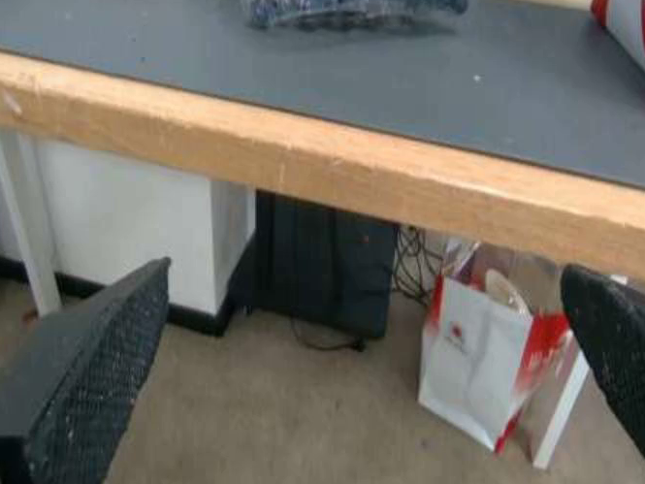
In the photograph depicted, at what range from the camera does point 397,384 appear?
120.5 cm

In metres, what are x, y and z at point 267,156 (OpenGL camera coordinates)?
(-0.028, 0.032, -0.240)

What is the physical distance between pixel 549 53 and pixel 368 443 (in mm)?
843

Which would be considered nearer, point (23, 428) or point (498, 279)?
point (23, 428)

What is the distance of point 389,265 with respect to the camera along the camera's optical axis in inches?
55.83

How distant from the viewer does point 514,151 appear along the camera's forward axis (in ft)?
0.819

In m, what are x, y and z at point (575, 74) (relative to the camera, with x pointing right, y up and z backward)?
(0.197, 0.098, -0.366)

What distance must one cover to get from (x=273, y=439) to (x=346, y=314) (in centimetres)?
32.5

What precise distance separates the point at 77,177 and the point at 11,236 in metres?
0.316

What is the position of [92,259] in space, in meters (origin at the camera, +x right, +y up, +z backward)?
(-0.610, -0.036, -1.249)

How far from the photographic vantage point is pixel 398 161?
235mm

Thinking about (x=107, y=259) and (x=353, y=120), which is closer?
(x=353, y=120)

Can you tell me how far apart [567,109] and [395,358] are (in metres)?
1.003

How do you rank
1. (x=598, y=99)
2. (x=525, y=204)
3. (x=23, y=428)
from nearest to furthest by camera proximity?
1. (x=23, y=428)
2. (x=525, y=204)
3. (x=598, y=99)

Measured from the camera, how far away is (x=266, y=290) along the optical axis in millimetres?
1300

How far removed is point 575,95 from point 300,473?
0.874 metres

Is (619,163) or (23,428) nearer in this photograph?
(23,428)

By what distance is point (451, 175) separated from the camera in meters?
0.229

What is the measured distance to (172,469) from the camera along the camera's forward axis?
1.014 m

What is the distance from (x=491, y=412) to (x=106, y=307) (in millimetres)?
1099

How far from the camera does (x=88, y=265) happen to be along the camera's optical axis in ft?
4.127

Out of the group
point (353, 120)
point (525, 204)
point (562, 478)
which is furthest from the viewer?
point (562, 478)

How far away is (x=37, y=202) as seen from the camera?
116.9cm
